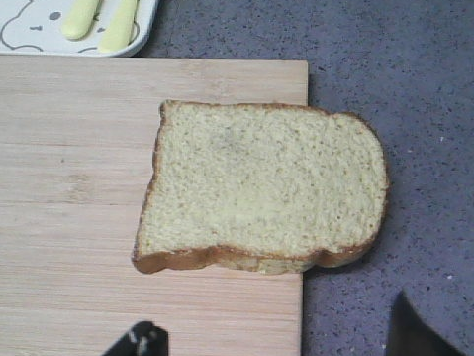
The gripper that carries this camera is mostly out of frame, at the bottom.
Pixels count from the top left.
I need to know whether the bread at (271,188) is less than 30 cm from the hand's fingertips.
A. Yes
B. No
A

